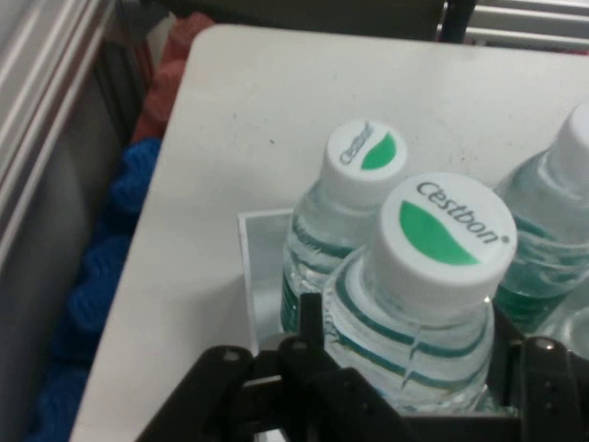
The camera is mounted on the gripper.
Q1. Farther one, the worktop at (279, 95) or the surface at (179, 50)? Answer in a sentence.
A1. Given the worktop at (279, 95) and the surface at (179, 50), the farther one from the lens is the surface at (179, 50).

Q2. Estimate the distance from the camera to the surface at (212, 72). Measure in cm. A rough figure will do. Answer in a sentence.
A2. The camera sees the surface at (212, 72) at a depth of 53 centimeters.

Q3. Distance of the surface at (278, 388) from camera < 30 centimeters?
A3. yep

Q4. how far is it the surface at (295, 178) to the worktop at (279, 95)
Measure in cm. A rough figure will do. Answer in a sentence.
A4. The estimated distance from the worktop at (279, 95) to the surface at (295, 178) is 9 centimeters.

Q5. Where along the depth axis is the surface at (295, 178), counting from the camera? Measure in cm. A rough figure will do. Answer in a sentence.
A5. The camera sees the surface at (295, 178) at a depth of 46 centimeters.

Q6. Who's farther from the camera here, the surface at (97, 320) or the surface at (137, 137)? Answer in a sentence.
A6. Between the surface at (97, 320) and the surface at (137, 137), the greater distance from the camera belongs to the surface at (137, 137).

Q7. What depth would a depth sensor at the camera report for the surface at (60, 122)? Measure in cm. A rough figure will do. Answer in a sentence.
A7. From where the picture was taken, the surface at (60, 122) is about 59 centimeters away.

